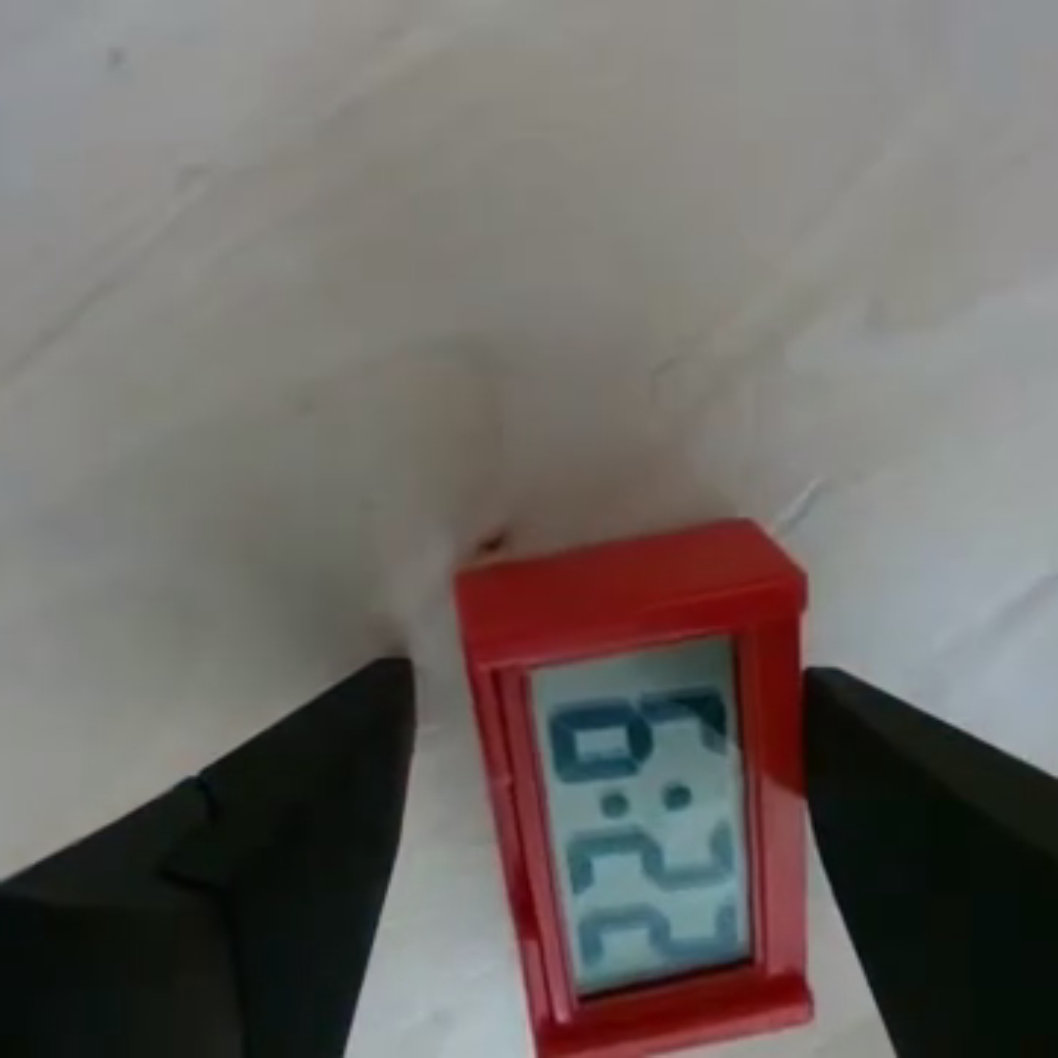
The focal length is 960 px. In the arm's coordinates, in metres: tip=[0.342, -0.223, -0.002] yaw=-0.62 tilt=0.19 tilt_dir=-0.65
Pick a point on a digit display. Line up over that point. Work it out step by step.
Digit display: at (636, 709)
Spot straight below the gripper: (599, 704)
Offset right in the image ≈ 0.000 m
Offset up in the image ≈ 0.005 m
Image right, in the arm's axes = (cos(yaw), sin(yaw)) = (cos(-0.62), sin(-0.62)) = (0.814, -0.581)
Image up, in the arm's axes = (-sin(yaw), cos(yaw)) = (0.581, 0.814)
Move = offset right × image right + offset up × image up = 0.000 × (0.814, -0.581) + 0.005 × (0.581, 0.814) = (0.003, 0.004) m
New position = tip + move = (0.342, -0.223) + (0.003, 0.004) = (0.345, -0.219) m
Length of the move = √(0.003² + 0.004²) = 0.005 m
Lined up to begin with (within 0.02 m)? 0.005 < 0.02, so yes
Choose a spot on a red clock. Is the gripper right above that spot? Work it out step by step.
Red clock: at (630, 636)
Spot straight below the gripper: (599, 704)
Offset right in the image ≈ -0.001 m
Offset up in the image ≈ 0.015 m
Image right, in the arm's axes = (cos(yaw), sin(yaw)) = (cos(-0.62), sin(-0.62)) = (0.814, -0.581)
Image up, in the arm's axes = (-sin(yaw), cos(yaw)) = (0.581, 0.814)
Move = offset right × image right + offset up × image up = -0.001 × (0.814, -0.581) + 0.015 × (0.581, 0.814) = (0.008, 0.013) m
New position = tip + move = (0.342, -0.223) + (0.008, 0.013) = (0.350, -0.210) m
Length of the move = √(0.008² + 0.013²) = 0.015 m
Lined up (within 0.02 m)? 0.015 < 0.02, so yes
